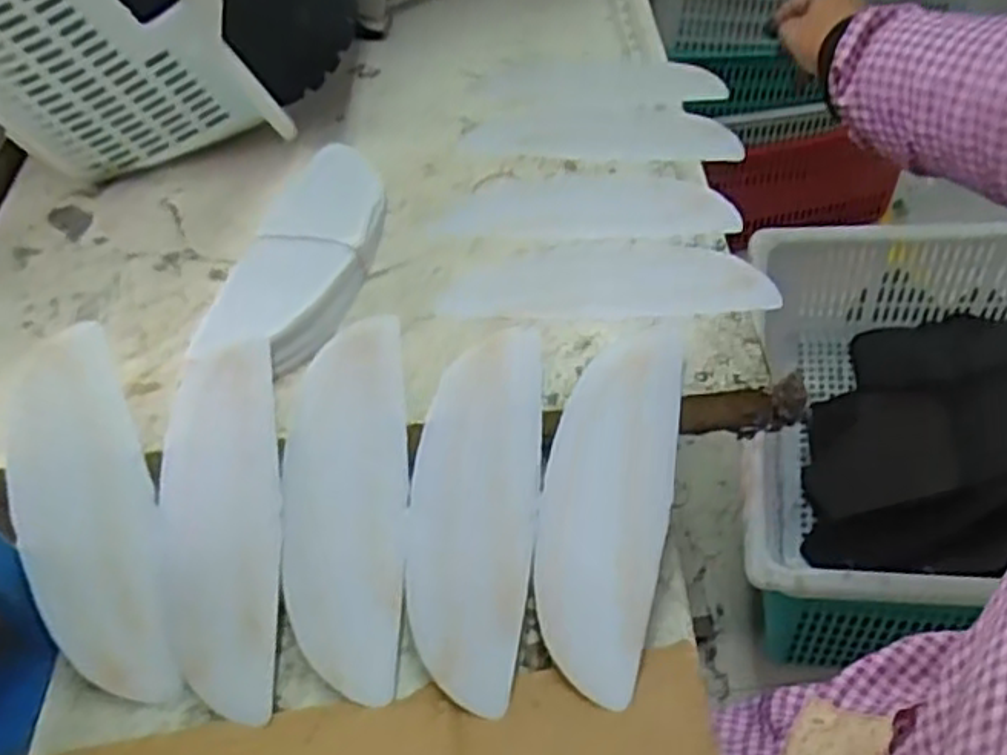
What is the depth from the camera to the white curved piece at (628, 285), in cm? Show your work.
Opposite edges: (442, 294), (781, 294)
Real size across the line of sight ≈ 22.4 cm
Apparent size = 781 - 442 = 339 px
Focal length ≈ 910 px
Distance = focal length × real size / apparent size = 910 × 22.4 / 339 = 60.1 cm
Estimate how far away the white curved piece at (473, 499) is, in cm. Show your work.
Opposite edges: (507, 329), (465, 710)
Real size across the line of sight ≈ 21.9 cm
Apparent size = √((507 - 465)² + (710 - 329)²) = 383 px
Distance = focal length × real size / apparent size = 910 × 21.9 / 383 = 52.0 cm
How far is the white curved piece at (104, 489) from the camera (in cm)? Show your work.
Opposite edges: (70, 327), (133, 702)
Real size across the line of sight ≈ 21.6 cm
Apparent size = √((133 - 70)² + (702 - 327)²) = 380 px
Distance = focal length × real size / apparent size = 910 × 21.6 / 380 = 51.7 cm
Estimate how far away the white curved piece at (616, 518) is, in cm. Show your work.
Opposite edges: (658, 324), (594, 704)
Real size across the line of sight ≈ 21.7 cm
Apparent size = √((658 - 594)² + (704 - 324)²) = 385 px
Distance = focal length × real size / apparent size = 910 × 21.7 / 385 = 51.3 cm
